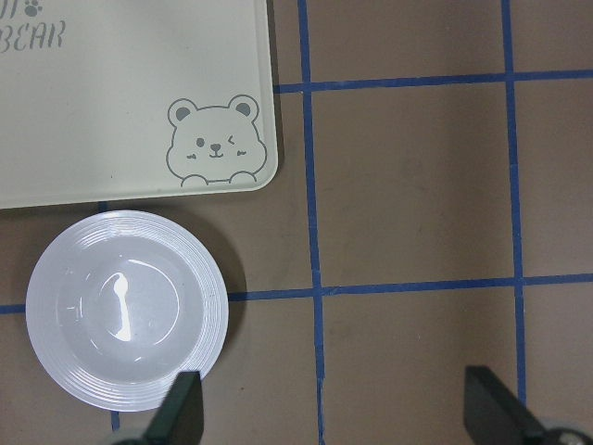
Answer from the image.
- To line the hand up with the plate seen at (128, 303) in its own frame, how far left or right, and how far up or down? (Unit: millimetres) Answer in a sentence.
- You'd move 211 millimeters left and 67 millimeters down.
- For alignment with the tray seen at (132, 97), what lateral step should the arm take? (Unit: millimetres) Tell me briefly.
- 203 millimeters left, approximately.
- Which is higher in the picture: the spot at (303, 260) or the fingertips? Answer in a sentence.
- The spot at (303, 260) is higher in the picture.
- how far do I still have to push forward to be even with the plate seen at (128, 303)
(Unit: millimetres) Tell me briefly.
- 334 millimeters from the fingertips.
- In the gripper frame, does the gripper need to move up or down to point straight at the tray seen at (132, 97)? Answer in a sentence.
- Shift up.
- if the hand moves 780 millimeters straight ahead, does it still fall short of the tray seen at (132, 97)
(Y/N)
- N
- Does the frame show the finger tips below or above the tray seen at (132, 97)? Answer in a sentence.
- In the frame, the finger tips are below the tray seen at (132, 97).
